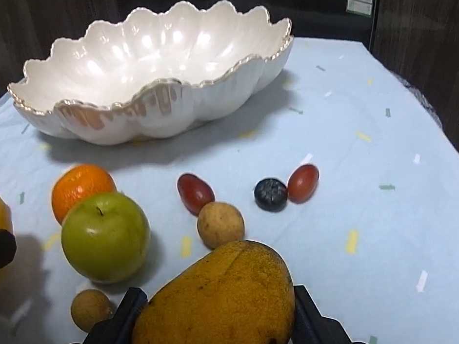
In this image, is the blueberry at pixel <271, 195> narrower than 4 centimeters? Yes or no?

yes

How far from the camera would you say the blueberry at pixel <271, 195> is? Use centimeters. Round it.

18

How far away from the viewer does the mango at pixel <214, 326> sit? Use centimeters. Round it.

9

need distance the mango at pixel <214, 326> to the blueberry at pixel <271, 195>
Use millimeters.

110

